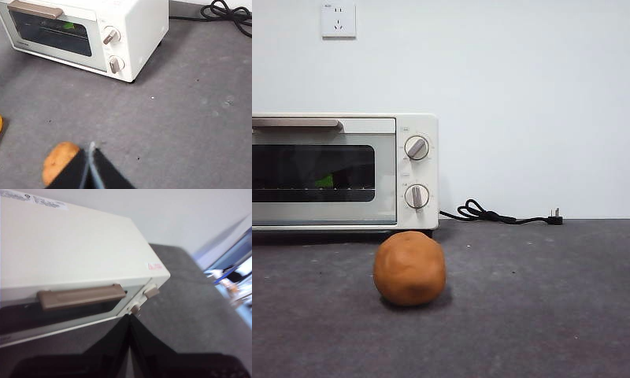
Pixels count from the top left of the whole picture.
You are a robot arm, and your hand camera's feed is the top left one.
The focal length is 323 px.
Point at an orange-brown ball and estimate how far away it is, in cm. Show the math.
Pixel: (60, 159)
Edge pixels: (42, 178), (72, 142)
Size in the image = √((72 − 42)² + (178 − 142)²) = 47 px
Actual size ≈ 8.5 cm
Depth = focal length × actual size / size in the image = 323 × 8.5 / 47 = 58.4 cm
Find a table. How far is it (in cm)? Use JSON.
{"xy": [214, 116], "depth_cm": 64.3}
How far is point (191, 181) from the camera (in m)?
0.560
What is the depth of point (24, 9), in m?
0.703
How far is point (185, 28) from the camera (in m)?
0.846
